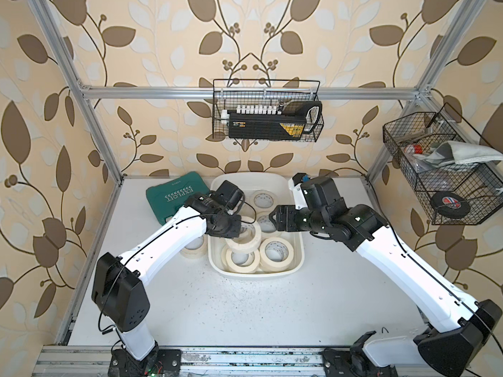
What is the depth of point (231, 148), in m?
1.143
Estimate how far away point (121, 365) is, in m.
0.746
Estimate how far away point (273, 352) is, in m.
0.783
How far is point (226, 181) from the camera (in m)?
0.651
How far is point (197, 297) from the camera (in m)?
0.882
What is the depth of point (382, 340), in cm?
59.8
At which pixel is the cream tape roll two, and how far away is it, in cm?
(276, 266), 88.0 cm
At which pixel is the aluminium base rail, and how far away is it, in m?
(207, 372), 0.743 m
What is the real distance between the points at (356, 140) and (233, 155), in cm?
52.3
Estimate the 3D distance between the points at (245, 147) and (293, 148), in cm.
20.9
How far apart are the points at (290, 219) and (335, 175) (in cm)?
72.6
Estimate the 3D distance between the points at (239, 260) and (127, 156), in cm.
68.1
